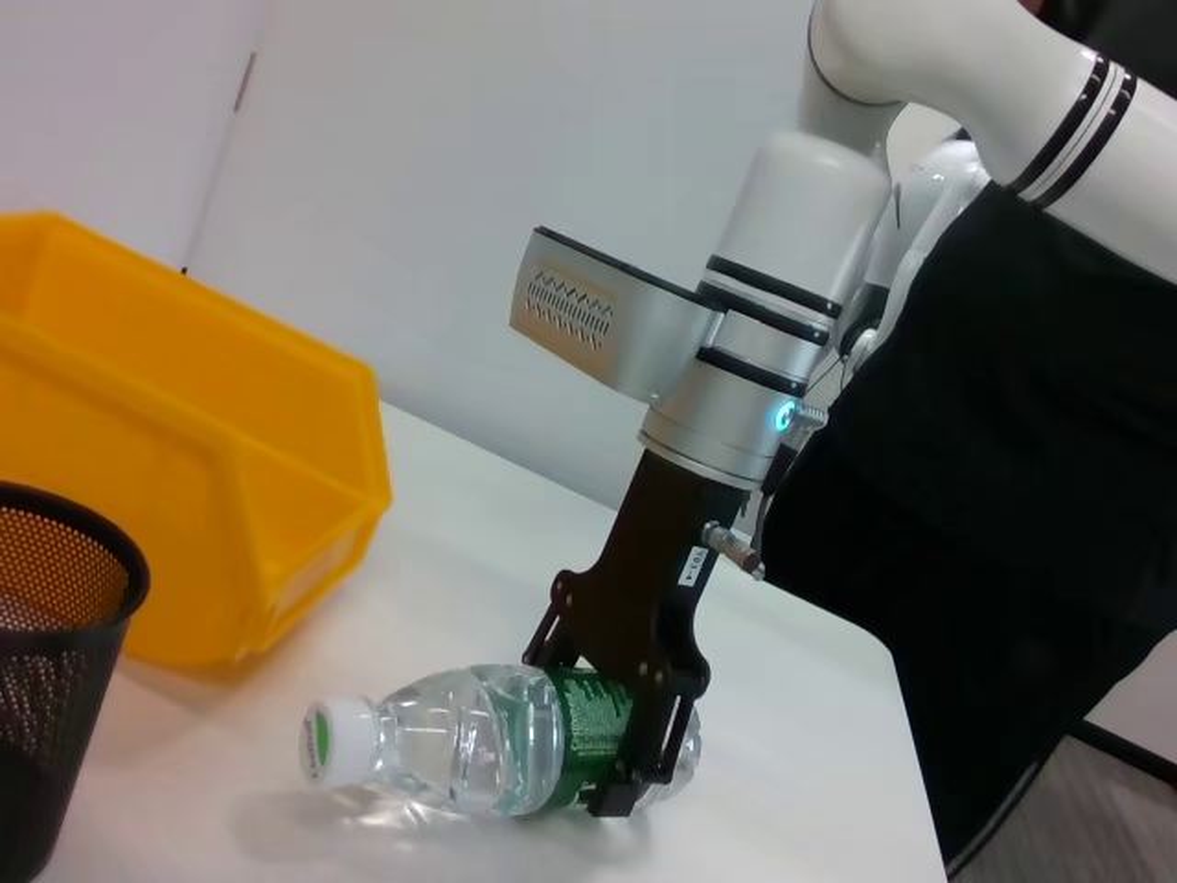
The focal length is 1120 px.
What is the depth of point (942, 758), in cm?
109.0
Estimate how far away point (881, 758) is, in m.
0.661
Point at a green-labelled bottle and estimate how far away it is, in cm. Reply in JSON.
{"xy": [482, 744], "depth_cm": 44.1}
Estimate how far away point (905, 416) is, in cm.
101.0
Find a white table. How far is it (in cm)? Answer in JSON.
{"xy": [810, 736], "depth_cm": 64.7}
